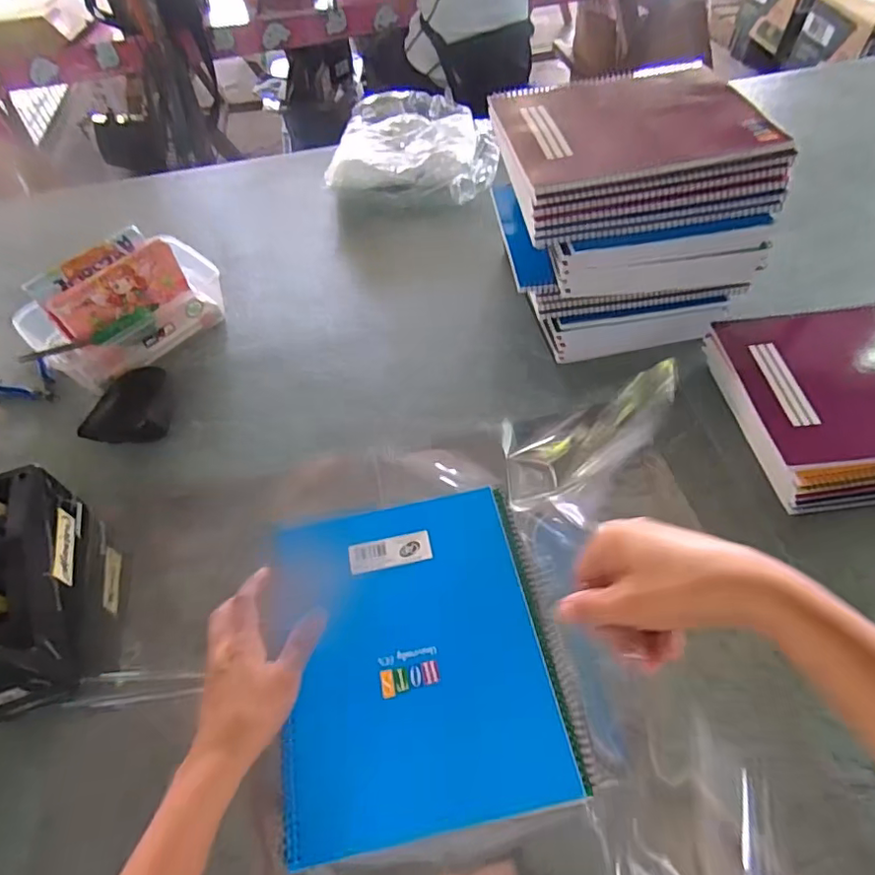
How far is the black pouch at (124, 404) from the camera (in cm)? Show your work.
Edges: (79, 425), (170, 425)
Actual span: about 10.8 cm
Span in the image = 170 - 79 = 91 px
Focal length: about 550 px
Depth = focal length * actual span / span in the image = 550 * 10.8 / 91 = 65.3 cm
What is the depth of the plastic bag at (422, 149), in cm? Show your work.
Edges: (332, 156), (499, 156)
Actual span: about 28.9 cm
Span in the image = 499 - 332 = 167 px
Depth = focal length * actual span / span in the image = 550 * 28.9 / 167 = 95.2 cm
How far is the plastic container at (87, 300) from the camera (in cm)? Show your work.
Edges: (29, 354), (207, 259)
Actual span: about 26.0 cm
Span in the image = sqrt((207 - 29)^2 + (354 - 259)^2) = 202 px
Depth = focal length * actual span / span in the image = 550 * 26.0 / 202 = 70.8 cm
